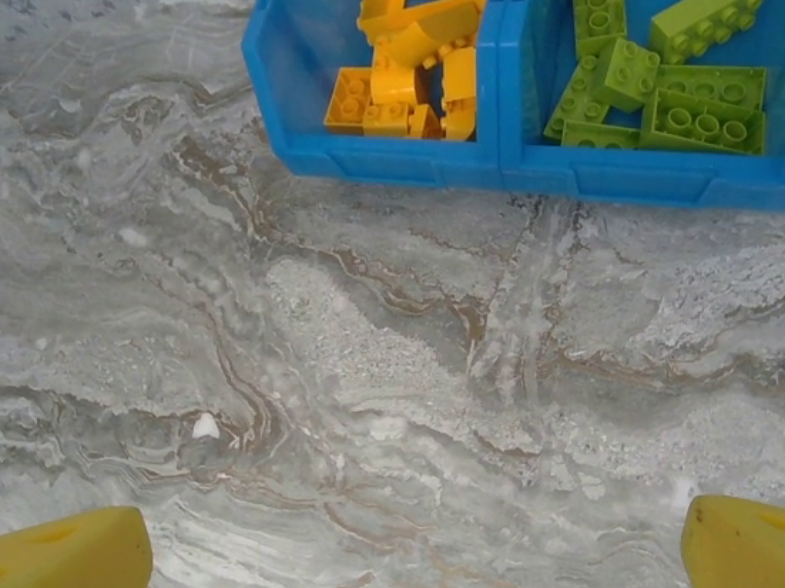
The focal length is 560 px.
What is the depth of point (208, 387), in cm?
39.5
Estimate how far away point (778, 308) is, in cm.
30.7
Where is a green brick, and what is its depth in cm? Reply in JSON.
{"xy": [678, 120], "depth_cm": 31.9}
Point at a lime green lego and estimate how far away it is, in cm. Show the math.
Position in the image: (599, 9)
Edge pixels: (575, 16), (624, 13)
Apparent size = √((624 − 575)² + (16 − 13)²) = 49 px
Physical size ≈ 3.1 cm
Depth = focal length × physical size / apparent size = 560 × 3.1 / 49 = 35.4 cm
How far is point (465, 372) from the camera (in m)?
0.347
